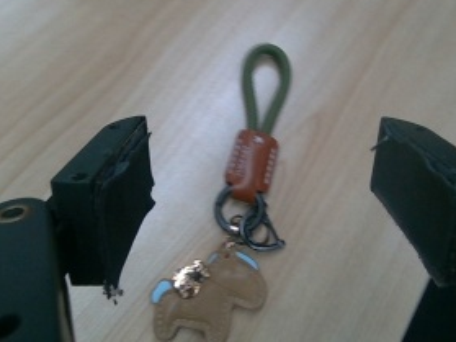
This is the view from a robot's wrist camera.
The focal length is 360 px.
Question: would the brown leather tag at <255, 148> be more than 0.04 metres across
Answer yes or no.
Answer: No

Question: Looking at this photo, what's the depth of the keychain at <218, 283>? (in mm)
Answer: 181 millimetres

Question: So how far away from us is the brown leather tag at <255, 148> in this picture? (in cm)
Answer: 20.3 centimetres

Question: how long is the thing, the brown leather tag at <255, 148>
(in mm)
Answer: 40 millimetres

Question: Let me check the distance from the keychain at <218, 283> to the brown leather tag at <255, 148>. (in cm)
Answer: 7.5 centimetres

